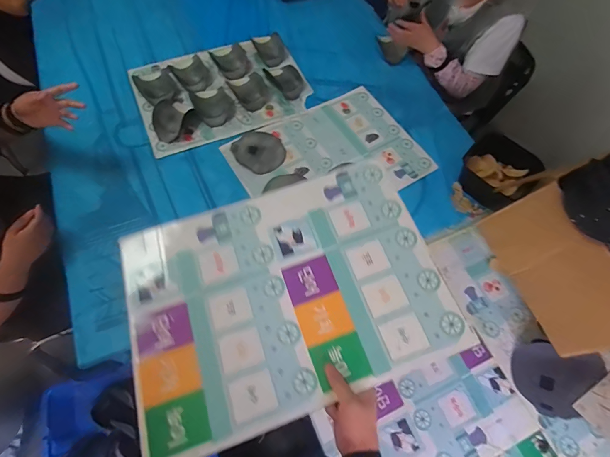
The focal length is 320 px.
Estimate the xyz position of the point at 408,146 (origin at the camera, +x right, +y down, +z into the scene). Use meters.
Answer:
(0.332, -0.263, 1.027)

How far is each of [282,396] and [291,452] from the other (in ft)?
3.041

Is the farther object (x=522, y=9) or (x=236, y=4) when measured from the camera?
(x=236, y=4)

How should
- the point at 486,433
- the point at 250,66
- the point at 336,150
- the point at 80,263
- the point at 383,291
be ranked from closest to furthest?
1. the point at 383,291
2. the point at 486,433
3. the point at 80,263
4. the point at 336,150
5. the point at 250,66

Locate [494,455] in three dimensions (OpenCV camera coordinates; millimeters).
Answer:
(396, 475, 672)

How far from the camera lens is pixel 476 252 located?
86.3cm

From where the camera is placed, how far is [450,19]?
1.231 m

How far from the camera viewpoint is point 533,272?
0.674 meters

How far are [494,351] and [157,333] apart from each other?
0.746m

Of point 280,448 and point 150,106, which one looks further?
point 280,448

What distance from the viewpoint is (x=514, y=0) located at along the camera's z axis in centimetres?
105.0

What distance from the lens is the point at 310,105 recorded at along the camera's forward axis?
3.552 ft

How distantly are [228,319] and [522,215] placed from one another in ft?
2.068

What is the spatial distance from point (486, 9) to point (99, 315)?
4.932 ft

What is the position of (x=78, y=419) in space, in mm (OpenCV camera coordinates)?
(-874, 737, 1239)

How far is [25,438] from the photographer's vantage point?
115.9 cm

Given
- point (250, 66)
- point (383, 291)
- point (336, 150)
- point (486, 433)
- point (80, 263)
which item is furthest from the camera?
point (250, 66)

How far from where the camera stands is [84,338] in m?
0.721

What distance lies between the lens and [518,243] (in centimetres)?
68.5

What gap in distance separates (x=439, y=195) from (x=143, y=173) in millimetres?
865

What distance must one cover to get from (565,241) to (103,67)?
1.472 m

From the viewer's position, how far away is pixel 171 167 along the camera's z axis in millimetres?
939
